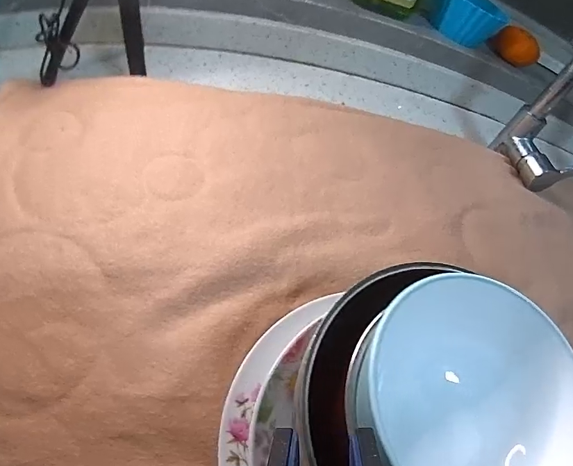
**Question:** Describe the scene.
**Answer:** A stack of dishes, including a floral plate and a light blue bowl, sits on an orange-tan cloth. Behind the cloth is a pale speckled surface with a metal faucet to the right and thin black legs to the left. A round orange fruit and a bright blue container are on a ledge at the top.

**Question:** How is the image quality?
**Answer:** It is a little soft and grainy, with dim, uneven lighting.

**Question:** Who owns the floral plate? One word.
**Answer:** Unknown

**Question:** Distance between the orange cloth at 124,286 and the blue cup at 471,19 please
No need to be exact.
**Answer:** Roughly 525 millimeters.

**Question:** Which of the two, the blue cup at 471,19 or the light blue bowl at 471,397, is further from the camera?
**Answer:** The blue cup.

